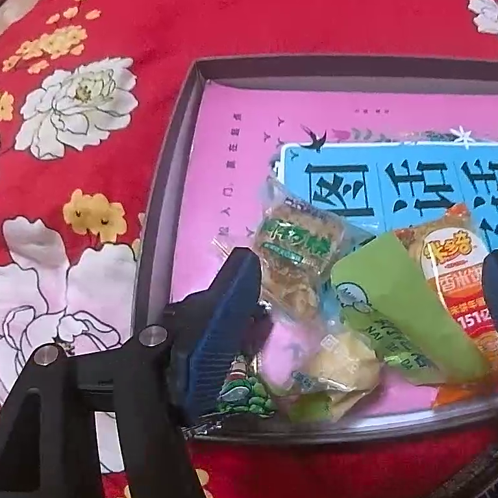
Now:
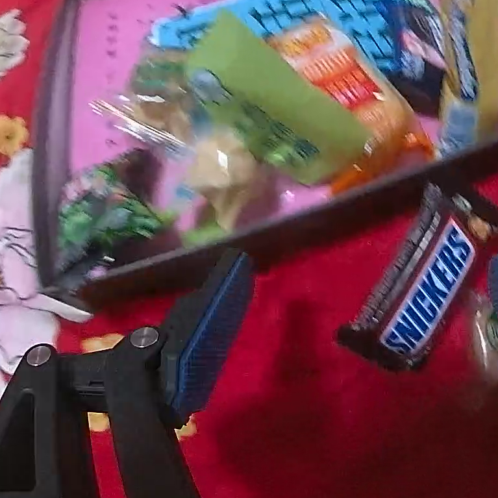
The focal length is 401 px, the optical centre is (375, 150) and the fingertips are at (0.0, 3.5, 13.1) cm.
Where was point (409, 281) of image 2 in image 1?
[479, 486]
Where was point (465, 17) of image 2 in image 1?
out of view
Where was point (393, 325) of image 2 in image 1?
out of view
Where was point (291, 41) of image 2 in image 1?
[432, 242]
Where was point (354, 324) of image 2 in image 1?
out of view
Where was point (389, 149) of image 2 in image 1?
[497, 377]
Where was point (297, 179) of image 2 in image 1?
[405, 377]
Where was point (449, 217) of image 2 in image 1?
out of view
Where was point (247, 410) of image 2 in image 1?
out of view
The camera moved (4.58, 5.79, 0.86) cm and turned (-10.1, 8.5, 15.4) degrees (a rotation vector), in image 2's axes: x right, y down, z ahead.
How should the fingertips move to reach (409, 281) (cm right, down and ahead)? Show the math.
Same point in image 1: (479, 486)
Lens distortion: too large to triangulate
Estimated depth ≈ 14.5 cm
Right of the camera ≈ 1.3 cm
Down from the camera ≈ 4.9 cm
Offset = (right, down, depth) - fingertips = (1.3, 4.9, 14.5) - (0.0, 3.5, 13.1) = (1.3, 1.4, 1.4) cm
Would the fingertips close on that exact spot? maybe
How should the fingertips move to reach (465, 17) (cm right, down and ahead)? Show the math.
Same point in image 1: out of view, so can't triangulate
Estimated depth ≈ 14.8 cm
Right of the camera ≈ 3.5 cm
Down from the camera ≈ -5.2 cm
Offset = (right, down, depth) - fingertips = (3.5, -5.2, 14.8) - (0.0, 3.5, 13.1) = (3.5, -8.7, 1.7) cm
Would the fingertips close on that exact spot? no
